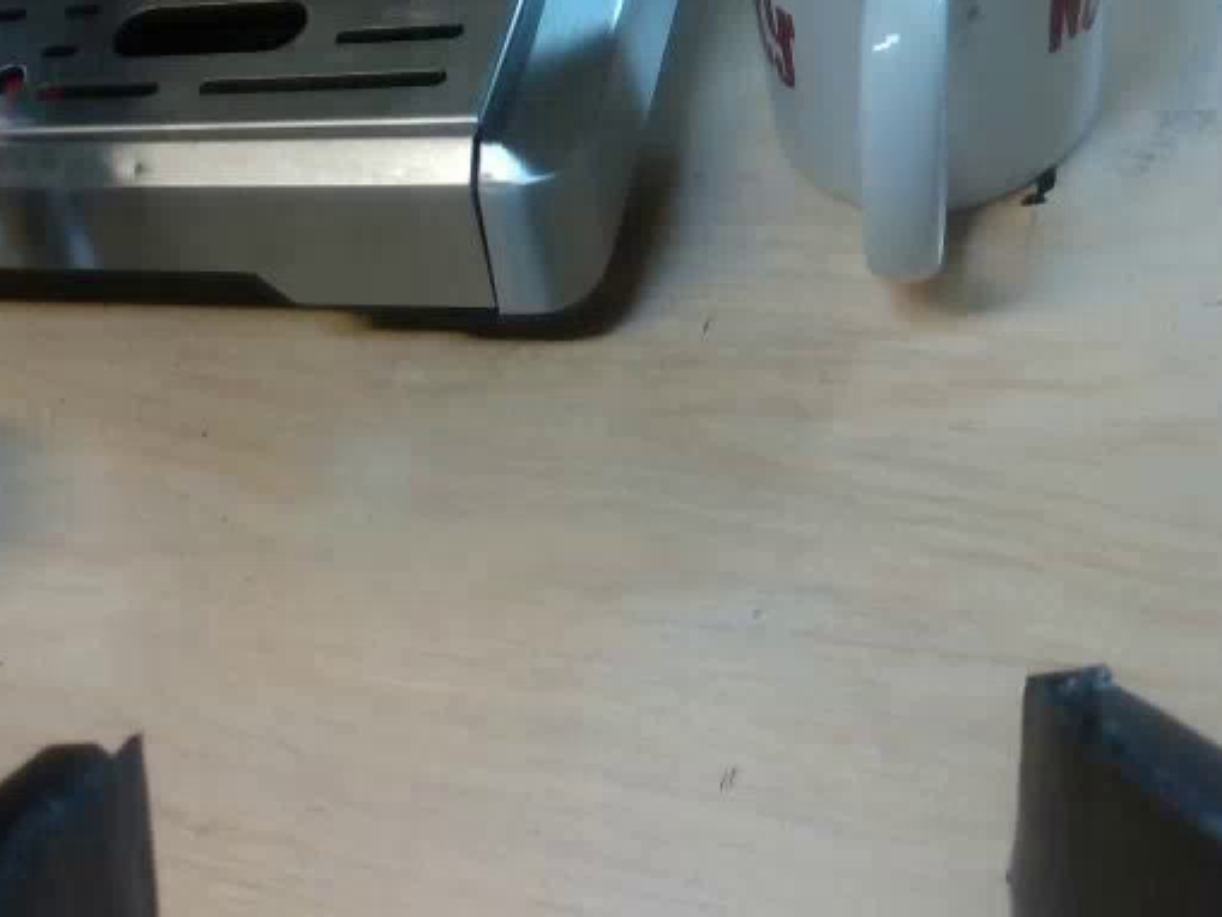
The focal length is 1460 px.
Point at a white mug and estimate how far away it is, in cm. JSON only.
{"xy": [927, 10], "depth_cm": 28.4}
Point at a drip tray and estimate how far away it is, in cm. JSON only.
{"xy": [346, 94], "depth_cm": 35.2}
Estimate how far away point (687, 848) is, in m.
0.291
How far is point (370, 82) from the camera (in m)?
0.355
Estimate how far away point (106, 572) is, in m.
0.365
